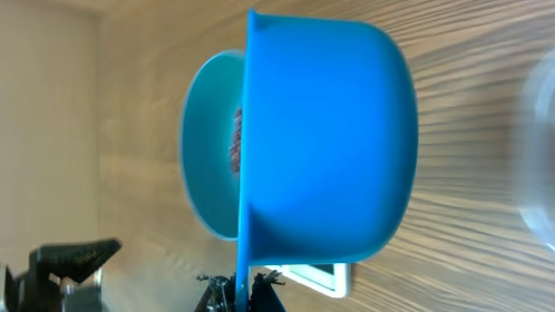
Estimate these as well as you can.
Quick one: depth of the spot at x=49, y=222?
a. 196.1 cm b. 92.1 cm c. 417.6 cm
Answer: b. 92.1 cm
Which one is more in the foreground, the spot at x=47, y=299 or the spot at x=531, y=260?
a. the spot at x=47, y=299 b. the spot at x=531, y=260
Answer: b. the spot at x=531, y=260
How far is the spot at x=439, y=6 from me, looking through this camera?
a. 15.6 cm b. 28.2 cm
Answer: b. 28.2 cm
Can you estimate how far the spot at x=439, y=6 is from the spot at x=533, y=3?
a. 1.3 cm b. 6.0 cm c. 13.1 cm d. 2.7 cm
Answer: b. 6.0 cm
What's the z-distance of the spot at x=533, y=3 from the camera?
a. 24.0 cm b. 47.7 cm c. 94.9 cm d. 12.1 cm
Answer: a. 24.0 cm
Give the depth of the spot at x=226, y=132 relative to the camera.
a. 26.7 cm b. 17.7 cm c. 40.2 cm d. 60.6 cm
Answer: c. 40.2 cm
